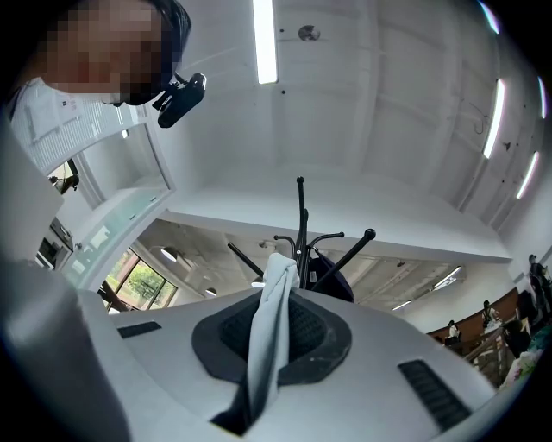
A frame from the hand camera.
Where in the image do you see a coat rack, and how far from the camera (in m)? (x=302, y=219), 0.38m
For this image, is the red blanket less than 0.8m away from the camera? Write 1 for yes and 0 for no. I don't see any red blanket in this image.
